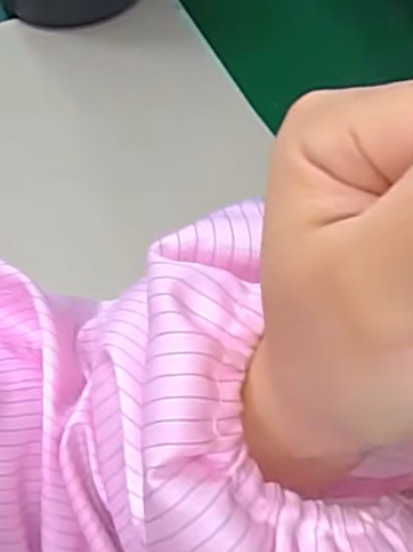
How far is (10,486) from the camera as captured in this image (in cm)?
28.6

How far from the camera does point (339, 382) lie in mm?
142

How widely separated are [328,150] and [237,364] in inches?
2.92

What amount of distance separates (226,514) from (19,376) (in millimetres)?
146

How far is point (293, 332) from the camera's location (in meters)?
0.14

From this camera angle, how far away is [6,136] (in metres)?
0.68

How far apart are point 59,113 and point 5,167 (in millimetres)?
75

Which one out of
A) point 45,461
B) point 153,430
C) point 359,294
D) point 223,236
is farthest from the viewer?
point 45,461

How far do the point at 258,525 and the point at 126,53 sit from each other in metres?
0.53

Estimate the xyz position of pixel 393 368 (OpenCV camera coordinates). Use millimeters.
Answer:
(34, 17, 134)

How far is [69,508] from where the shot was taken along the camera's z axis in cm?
29.7

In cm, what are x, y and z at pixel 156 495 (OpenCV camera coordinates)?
(-1.2, 5.1, 17.5)

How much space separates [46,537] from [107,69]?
456 mm

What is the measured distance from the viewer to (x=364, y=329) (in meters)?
0.13

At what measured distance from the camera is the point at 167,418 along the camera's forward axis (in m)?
0.18

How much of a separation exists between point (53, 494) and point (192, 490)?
0.14 metres

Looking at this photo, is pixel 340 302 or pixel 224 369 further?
pixel 224 369

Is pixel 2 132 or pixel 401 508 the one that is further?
pixel 2 132

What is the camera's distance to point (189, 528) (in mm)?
175

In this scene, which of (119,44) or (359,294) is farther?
(119,44)

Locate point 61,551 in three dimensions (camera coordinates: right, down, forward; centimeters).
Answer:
(-5.7, 10.9, 29.8)

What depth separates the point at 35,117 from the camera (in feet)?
2.19

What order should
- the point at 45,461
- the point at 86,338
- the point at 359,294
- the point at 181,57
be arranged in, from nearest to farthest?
the point at 359,294 → the point at 45,461 → the point at 86,338 → the point at 181,57
